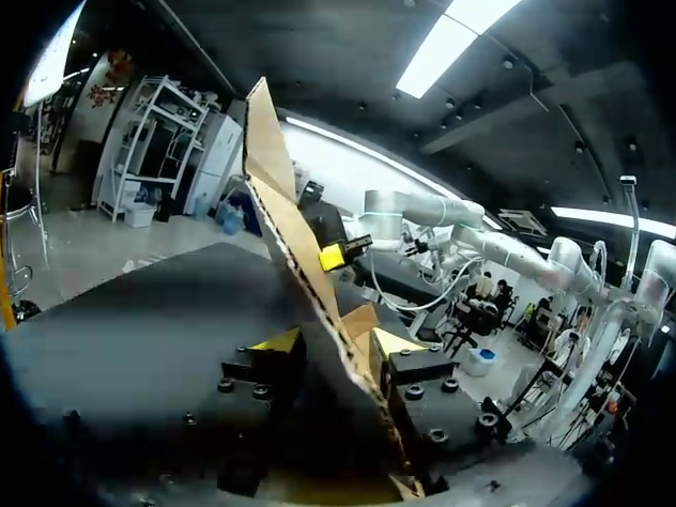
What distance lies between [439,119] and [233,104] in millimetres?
4261

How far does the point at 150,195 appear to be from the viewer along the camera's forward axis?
2.16 m

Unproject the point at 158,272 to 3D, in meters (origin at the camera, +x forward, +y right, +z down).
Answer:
(0.356, -0.367, 0.041)

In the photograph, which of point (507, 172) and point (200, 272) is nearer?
point (200, 272)

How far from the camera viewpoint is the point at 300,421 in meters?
0.21

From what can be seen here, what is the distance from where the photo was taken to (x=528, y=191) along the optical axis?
135.67 inches

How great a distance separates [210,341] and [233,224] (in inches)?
142.58

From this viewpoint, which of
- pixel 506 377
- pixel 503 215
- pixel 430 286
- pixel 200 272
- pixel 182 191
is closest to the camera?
pixel 200 272

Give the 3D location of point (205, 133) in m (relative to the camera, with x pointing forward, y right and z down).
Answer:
(2.996, -2.279, -2.053)

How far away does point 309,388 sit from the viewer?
282 millimetres

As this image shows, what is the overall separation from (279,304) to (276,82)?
16.386 ft

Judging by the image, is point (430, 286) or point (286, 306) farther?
point (430, 286)

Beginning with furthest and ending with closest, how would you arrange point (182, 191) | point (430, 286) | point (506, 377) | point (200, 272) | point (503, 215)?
1. point (503, 215)
2. point (182, 191)
3. point (506, 377)
4. point (430, 286)
5. point (200, 272)

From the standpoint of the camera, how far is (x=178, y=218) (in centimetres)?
298.1

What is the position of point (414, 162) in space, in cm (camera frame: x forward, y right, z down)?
(446.4, 167.6, -199.7)

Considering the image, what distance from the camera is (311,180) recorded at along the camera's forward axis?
175.91 inches

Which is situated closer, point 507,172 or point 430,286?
point 430,286

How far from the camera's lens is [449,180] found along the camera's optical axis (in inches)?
178.61

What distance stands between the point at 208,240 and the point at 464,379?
3655 millimetres

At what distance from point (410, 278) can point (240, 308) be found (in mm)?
1514

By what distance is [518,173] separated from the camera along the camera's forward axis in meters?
3.16

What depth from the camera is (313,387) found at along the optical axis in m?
0.29

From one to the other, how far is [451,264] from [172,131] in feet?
12.18
